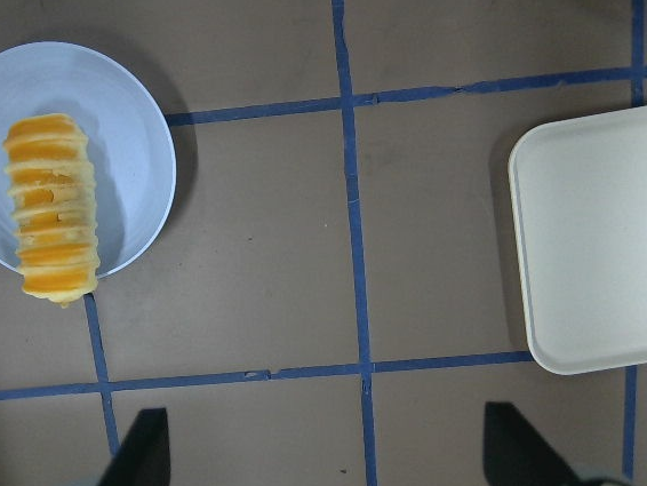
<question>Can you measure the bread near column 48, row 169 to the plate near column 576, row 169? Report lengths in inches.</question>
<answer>17.0 in</answer>
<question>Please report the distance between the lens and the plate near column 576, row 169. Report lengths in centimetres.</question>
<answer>44.5 cm</answer>
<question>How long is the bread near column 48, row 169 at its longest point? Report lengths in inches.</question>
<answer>6.0 in</answer>
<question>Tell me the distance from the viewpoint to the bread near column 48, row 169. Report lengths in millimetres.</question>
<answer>421 mm</answer>
